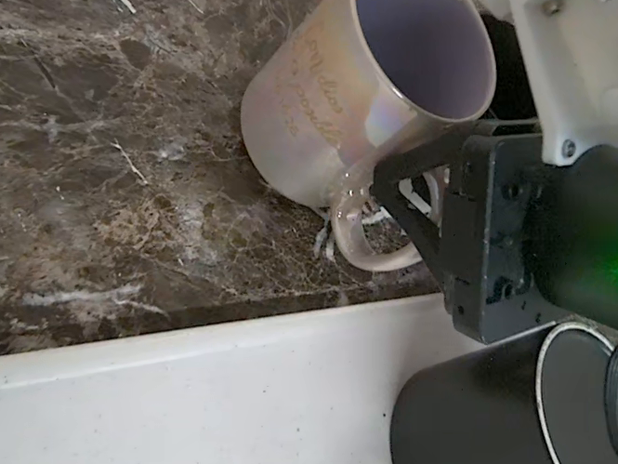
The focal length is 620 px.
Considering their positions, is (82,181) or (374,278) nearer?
(82,181)

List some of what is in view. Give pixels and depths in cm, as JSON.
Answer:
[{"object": "mug", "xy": [328, 112], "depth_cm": 28.0}, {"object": "handle", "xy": [370, 242], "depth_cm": 33.9}]

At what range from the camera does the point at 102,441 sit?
258mm

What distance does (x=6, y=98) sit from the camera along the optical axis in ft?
0.94

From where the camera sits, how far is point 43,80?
29.7 centimetres

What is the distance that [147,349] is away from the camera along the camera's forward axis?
27.3 cm

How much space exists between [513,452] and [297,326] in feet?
0.37

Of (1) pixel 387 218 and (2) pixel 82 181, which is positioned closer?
(2) pixel 82 181

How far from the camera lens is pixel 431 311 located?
0.38m

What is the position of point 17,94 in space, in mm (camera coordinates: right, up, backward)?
(-133, 60, -288)

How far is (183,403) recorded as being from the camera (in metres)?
0.28

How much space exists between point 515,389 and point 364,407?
3.39 inches

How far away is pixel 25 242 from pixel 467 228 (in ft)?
0.60

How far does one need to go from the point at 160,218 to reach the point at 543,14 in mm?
193

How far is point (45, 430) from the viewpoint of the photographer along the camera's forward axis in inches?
9.78

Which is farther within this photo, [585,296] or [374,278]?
[374,278]

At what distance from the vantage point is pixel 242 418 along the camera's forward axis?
0.29m

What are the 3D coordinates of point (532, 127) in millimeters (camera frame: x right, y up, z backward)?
(84, 37, -226)
